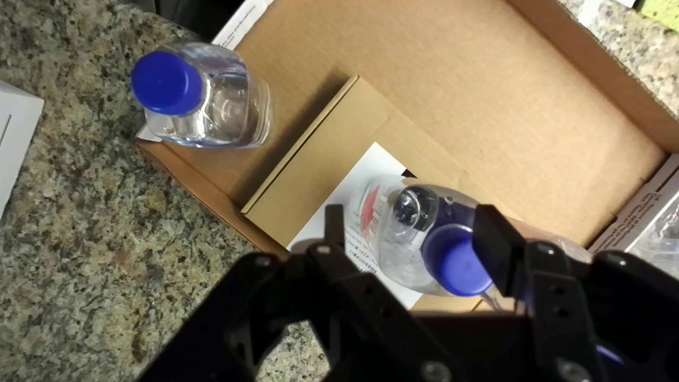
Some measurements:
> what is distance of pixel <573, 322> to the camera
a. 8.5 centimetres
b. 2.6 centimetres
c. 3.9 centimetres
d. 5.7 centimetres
a. 8.5 centimetres
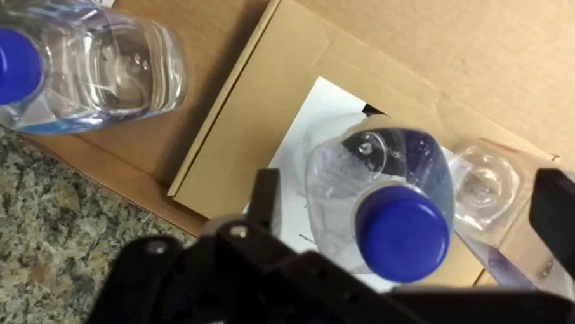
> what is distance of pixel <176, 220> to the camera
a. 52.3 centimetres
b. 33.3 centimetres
b. 33.3 centimetres
